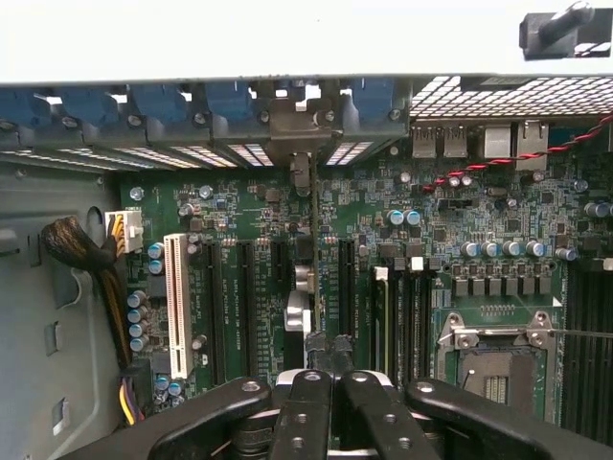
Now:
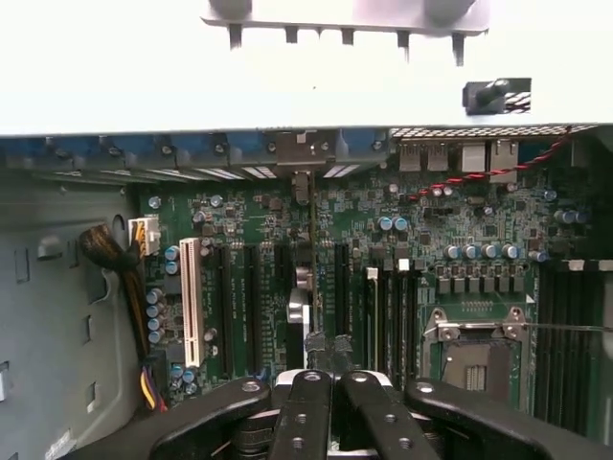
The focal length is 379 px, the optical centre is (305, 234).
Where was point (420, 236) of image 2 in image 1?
[434, 231]
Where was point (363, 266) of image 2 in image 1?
[371, 266]
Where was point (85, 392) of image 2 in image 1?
[53, 410]
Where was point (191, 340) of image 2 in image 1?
[177, 348]
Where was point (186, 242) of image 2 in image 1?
[171, 239]
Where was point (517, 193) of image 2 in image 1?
[543, 183]
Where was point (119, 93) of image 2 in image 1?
[51, 27]
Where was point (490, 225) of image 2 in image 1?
[513, 220]
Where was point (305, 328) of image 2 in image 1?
[305, 334]
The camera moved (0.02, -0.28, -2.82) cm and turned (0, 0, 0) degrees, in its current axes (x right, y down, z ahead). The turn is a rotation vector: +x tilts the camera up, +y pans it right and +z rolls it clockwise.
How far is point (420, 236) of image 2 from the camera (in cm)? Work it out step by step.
Match in image 1: (434, 231)
Lens distortion: small
Corrected for the turn = (434, 231) rotated by (0, 0, 0) degrees = (434, 231)
Shift in x = 434 - 420 = 14 px
Pixels from centre = 434 - 305 = 129 px
Depth = (focal length * move right - pixels from centre * move ahead) / shift = (379 * 0.02 - 129 * (-2.82)) / 14 = (7.58 - (-363.78)) / 14 = 371.36 / 14 = 26.5 cm
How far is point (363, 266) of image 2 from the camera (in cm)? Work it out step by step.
Match in image 1: (371, 266)
Lens distortion: small
Corrected for the turn = (371, 266) rotated by (0, 0, 0) degrees = (371, 266)
Shift in x = 371 - 363 = 8 px, too small to triangulate
Estimated depth ≈ 26.1 cm
